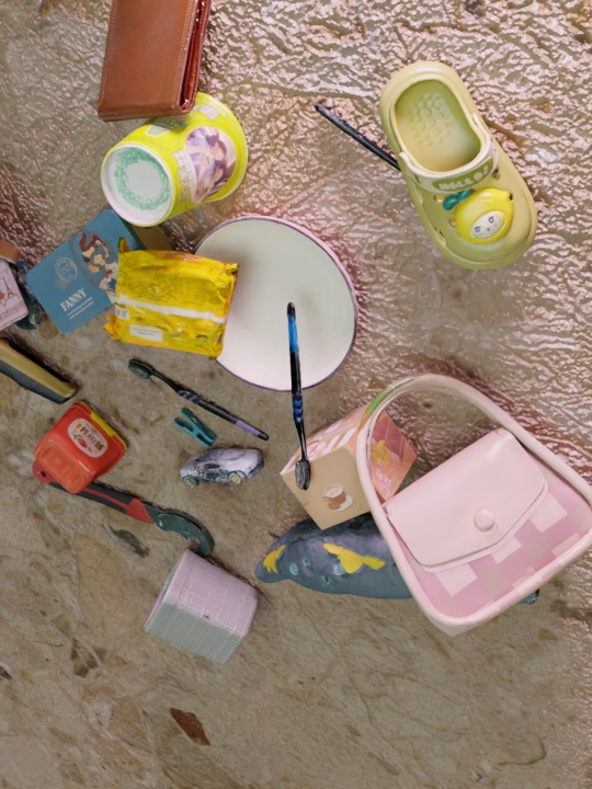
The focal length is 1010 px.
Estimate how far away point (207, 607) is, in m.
1.218
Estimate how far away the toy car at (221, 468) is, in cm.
116.5
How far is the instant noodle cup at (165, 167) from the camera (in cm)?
96.1
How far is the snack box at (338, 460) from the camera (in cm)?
104.7
